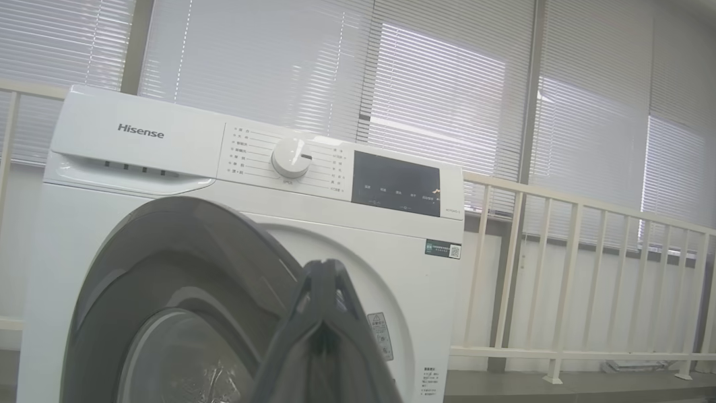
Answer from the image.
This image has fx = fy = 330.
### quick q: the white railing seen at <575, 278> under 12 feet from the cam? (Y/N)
Y

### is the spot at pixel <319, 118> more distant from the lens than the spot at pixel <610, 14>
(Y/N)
N

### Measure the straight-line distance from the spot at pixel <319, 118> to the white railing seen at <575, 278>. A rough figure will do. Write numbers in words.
four feet

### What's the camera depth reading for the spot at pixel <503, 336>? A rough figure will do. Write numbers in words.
five feet

